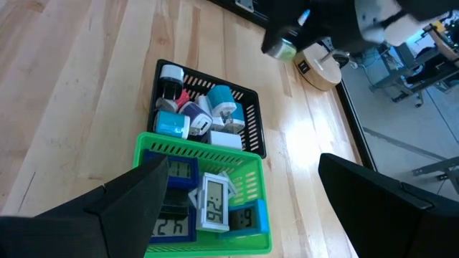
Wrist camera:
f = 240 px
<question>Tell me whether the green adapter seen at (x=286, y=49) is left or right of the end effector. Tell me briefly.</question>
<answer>My answer: right.</answer>
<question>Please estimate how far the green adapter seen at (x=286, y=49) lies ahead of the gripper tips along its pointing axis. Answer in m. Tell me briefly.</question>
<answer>Approx. 0.26m.</answer>
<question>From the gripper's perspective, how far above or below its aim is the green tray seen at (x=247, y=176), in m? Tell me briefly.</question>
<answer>Estimate: 0.11m down.</answer>
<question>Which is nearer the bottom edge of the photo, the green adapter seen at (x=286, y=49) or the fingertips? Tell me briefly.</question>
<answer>The fingertips are nearer the bottom of the photo than the green adapter seen at (x=286, y=49).</answer>
